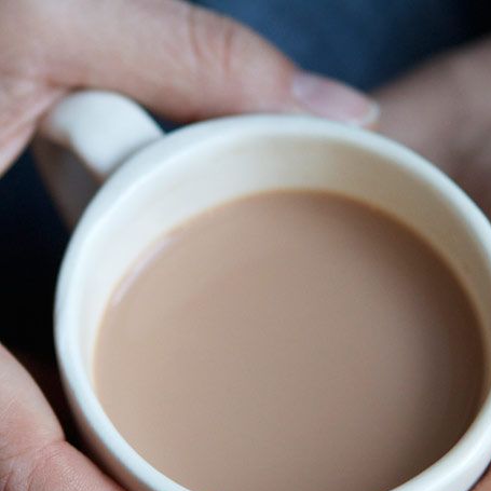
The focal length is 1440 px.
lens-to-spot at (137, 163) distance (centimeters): 28
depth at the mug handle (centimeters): 28
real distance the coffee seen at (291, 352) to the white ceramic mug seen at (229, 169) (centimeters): 4
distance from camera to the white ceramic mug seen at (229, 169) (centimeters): 29
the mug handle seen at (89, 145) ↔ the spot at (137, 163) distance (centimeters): 1
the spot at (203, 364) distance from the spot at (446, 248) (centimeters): 5
